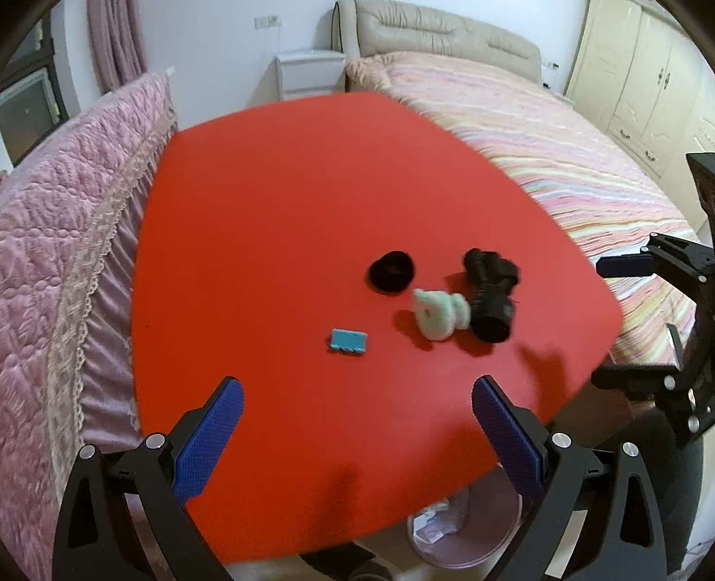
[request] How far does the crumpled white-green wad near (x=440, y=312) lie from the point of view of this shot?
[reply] 20.1 centimeters.
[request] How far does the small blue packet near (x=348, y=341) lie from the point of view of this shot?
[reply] 20.8 centimeters.
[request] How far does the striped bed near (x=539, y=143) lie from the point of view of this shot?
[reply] 67.1 centimeters.
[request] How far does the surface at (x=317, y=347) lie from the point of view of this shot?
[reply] 21.1 centimeters.
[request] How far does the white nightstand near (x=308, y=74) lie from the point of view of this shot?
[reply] 117.9 centimeters.
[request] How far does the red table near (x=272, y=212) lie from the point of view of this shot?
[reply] 29.9 centimeters.
